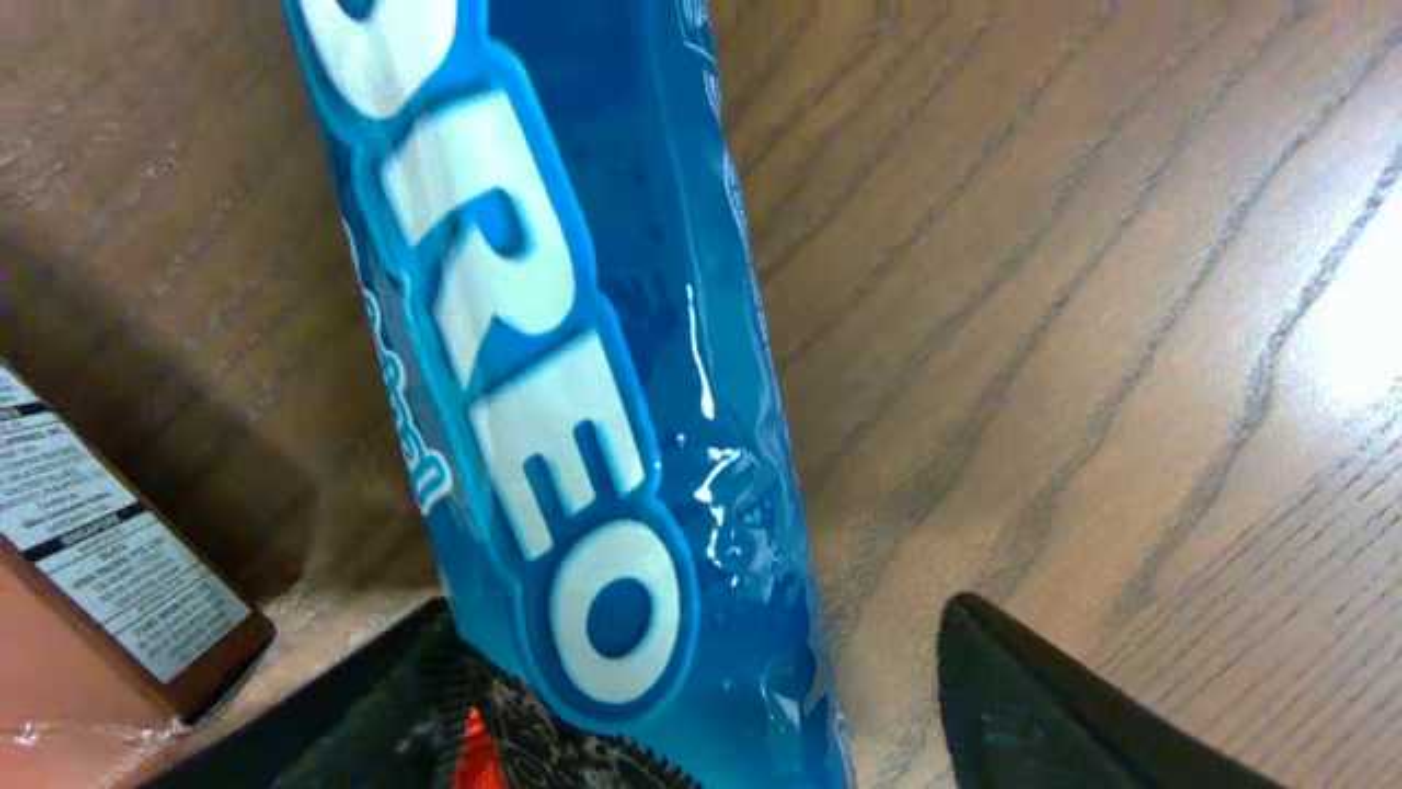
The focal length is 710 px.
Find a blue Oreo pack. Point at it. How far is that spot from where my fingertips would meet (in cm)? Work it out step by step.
Where the fingertips would meet: pixel (693, 652), depth ≈ 9.5 cm
Blue Oreo pack: pixel (537, 185), depth ≈ 6.4 cm
Ahead = object depth − fingertip depth = 6.4 − 9.5 = -3.1 cm
Right of the fingertips ≈ -1.4 cm
Down from the fingertips ≈ -5.3 cm
Distance = √(ahead² + right² + down²) = √((-3.1)² + (-1.4)² + (-5.3)²) = 6.3 cm
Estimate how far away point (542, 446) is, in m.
0.066
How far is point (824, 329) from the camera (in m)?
0.108
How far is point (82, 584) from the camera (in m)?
0.079
